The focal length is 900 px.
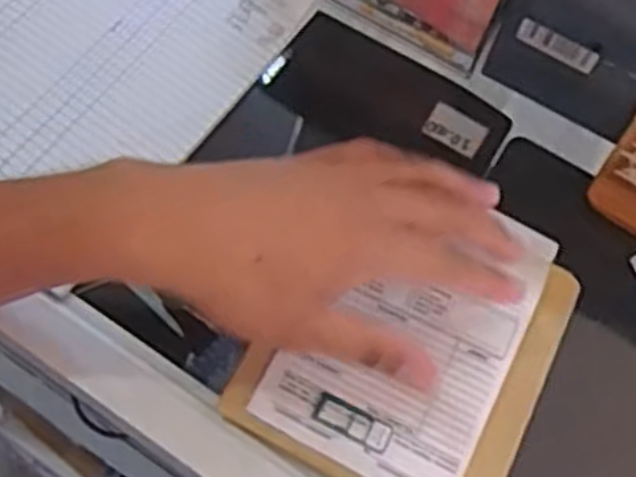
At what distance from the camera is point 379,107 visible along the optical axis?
1.931ft

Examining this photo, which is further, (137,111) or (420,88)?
(420,88)

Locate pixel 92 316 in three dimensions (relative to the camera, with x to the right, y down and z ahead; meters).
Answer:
(-0.119, 0.041, 0.468)

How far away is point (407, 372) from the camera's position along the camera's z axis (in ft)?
1.367

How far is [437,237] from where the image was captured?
394 mm

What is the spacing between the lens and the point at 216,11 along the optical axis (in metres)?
0.541

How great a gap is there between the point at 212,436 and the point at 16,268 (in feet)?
2.467

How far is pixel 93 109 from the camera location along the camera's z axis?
50.4 centimetres

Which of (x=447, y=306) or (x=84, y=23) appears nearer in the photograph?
(x=447, y=306)

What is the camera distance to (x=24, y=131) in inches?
19.22

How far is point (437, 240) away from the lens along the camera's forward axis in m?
0.394

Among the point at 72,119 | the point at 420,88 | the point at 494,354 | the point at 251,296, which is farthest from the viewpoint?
the point at 420,88

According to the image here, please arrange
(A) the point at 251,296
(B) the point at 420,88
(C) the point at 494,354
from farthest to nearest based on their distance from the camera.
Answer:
(B) the point at 420,88 → (C) the point at 494,354 → (A) the point at 251,296

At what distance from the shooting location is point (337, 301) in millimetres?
394

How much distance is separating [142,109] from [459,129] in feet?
0.693

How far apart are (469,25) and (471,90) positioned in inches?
1.86

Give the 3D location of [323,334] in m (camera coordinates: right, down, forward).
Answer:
(0.002, 0.042, 0.402)

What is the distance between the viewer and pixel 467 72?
565 millimetres

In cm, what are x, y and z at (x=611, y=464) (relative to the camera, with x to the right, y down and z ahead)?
(27.4, 21.0, 87.9)

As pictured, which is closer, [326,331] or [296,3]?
[326,331]

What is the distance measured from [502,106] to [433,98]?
0.143 ft

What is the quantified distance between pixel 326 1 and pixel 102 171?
22.5 cm

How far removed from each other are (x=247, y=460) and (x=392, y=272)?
30.73 inches
